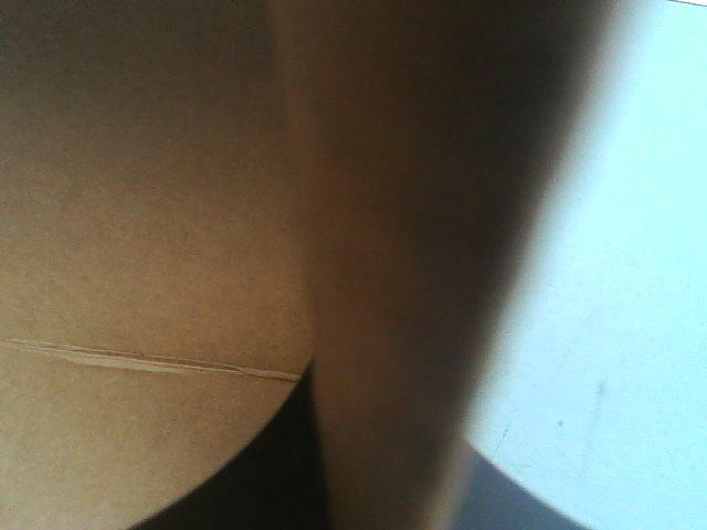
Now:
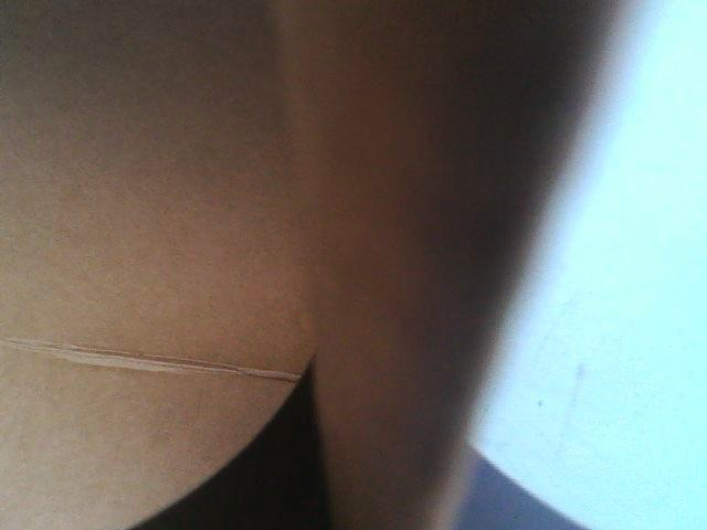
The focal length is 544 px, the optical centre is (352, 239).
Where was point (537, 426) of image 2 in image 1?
[558, 447]
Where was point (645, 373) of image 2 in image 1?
[669, 390]
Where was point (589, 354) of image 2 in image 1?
[610, 372]
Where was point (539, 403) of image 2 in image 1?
[560, 423]
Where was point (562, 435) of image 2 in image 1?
[585, 455]
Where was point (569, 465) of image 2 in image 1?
[593, 486]
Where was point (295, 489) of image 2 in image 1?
on the gripper
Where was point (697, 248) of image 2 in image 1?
out of view
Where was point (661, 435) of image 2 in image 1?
[687, 454]
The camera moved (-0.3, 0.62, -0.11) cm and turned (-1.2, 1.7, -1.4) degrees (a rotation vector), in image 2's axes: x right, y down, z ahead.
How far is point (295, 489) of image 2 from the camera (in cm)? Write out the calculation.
Same point in image 1: it moves with the camera, so can't triangulate
Estimated depth ~ 6.7 cm
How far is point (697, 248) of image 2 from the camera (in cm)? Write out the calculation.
Same point in image 1: out of view, so can't triangulate
Estimated depth ~ 41.9 cm
